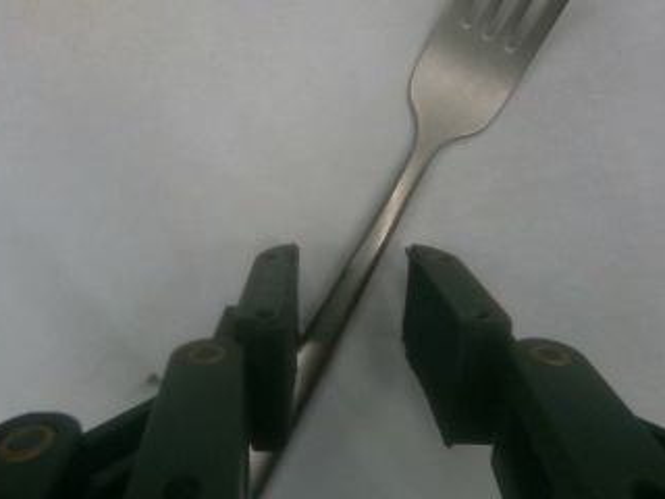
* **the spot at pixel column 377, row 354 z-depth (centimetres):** 11.4
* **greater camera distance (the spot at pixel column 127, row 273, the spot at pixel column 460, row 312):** spot at pixel column 127, row 273
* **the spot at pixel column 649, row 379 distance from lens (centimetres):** 11.5
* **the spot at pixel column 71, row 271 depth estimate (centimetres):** 11.4
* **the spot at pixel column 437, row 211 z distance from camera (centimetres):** 11.3
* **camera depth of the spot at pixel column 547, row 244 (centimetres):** 11.3
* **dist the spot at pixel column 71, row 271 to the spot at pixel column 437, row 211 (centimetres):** 9.5
